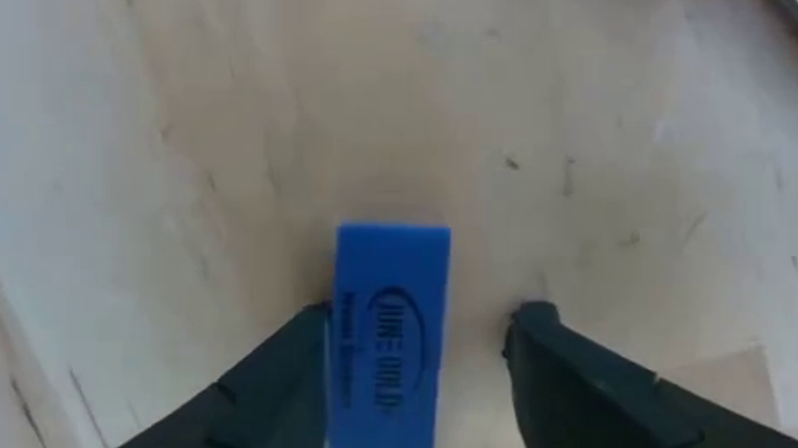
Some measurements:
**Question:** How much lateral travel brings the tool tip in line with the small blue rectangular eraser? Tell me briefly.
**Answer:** 0.008 m left or so.

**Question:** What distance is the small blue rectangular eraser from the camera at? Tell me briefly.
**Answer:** Maybe 0.092 m.

